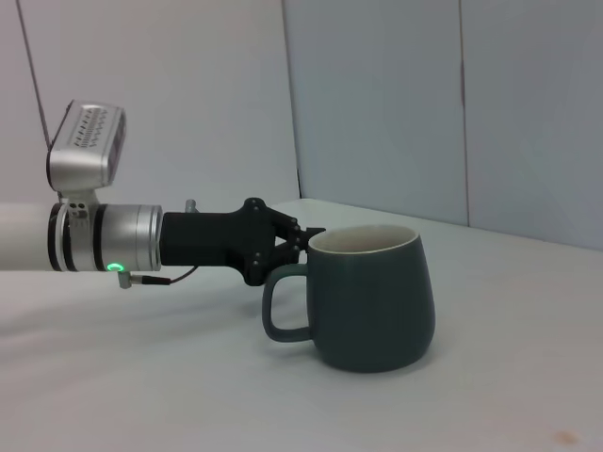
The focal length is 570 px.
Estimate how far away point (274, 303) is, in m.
0.555
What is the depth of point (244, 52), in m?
0.976
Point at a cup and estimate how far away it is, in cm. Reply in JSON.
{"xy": [368, 293], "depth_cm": 39.3}
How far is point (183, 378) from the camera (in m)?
0.424
